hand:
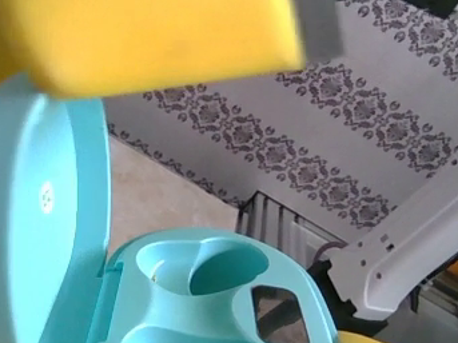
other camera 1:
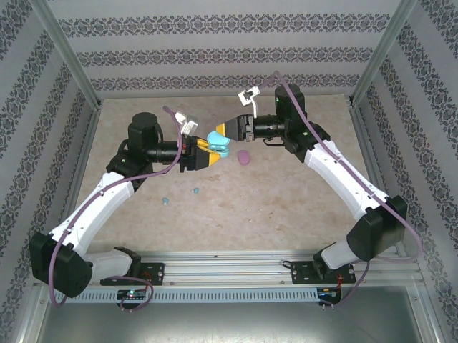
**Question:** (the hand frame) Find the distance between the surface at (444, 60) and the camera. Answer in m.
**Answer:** It's about 0.702m away.

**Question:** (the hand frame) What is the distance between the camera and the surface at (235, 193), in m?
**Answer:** Somewhere near 0.842m.

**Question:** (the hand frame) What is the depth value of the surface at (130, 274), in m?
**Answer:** Maybe 0.083m.

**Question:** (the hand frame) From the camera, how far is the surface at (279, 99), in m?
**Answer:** Around 0.752m.

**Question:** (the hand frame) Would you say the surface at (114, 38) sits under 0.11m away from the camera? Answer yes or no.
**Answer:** yes

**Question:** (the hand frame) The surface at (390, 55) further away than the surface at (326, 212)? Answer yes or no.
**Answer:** no

